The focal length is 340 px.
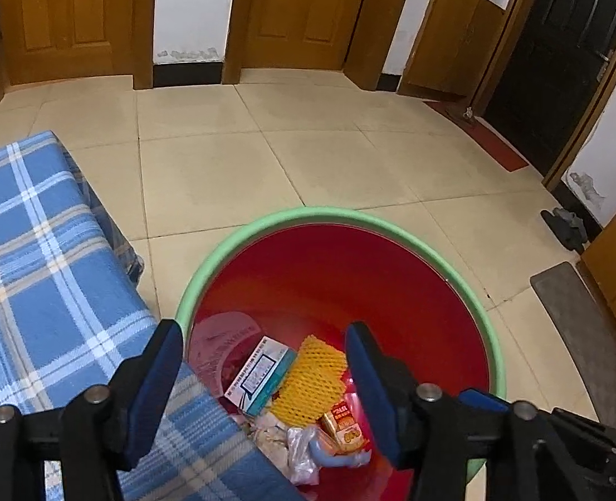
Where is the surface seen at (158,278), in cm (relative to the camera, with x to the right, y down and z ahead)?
(-37.9, 7.5, 81.4)

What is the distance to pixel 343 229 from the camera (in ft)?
0.98

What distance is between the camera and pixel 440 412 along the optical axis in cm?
7.0

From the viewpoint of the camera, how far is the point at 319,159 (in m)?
1.33

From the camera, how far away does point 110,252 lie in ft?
0.64

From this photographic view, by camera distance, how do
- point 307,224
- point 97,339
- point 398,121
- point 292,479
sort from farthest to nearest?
1. point 398,121
2. point 292,479
3. point 307,224
4. point 97,339

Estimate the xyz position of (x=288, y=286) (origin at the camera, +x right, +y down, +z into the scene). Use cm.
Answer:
(-2.0, 3.7, 35.0)

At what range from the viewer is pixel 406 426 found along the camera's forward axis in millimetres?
71

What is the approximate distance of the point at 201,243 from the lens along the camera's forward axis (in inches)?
36.28

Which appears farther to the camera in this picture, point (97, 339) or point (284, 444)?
point (284, 444)

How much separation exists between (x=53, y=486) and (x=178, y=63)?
1722 millimetres

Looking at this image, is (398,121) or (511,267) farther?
(398,121)

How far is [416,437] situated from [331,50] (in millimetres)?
2305

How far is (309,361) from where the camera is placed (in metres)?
0.41

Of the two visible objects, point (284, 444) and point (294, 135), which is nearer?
point (284, 444)

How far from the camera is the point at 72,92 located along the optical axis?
1274mm

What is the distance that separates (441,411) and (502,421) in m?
0.02

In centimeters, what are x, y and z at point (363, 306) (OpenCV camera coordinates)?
(6.3, 6.3, 37.6)

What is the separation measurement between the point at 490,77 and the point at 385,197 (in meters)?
1.79

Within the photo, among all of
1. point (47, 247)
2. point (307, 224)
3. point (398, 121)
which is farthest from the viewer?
point (398, 121)

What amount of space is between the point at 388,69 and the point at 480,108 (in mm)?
959

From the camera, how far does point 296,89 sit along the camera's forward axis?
5.670ft

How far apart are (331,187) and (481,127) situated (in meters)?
1.68
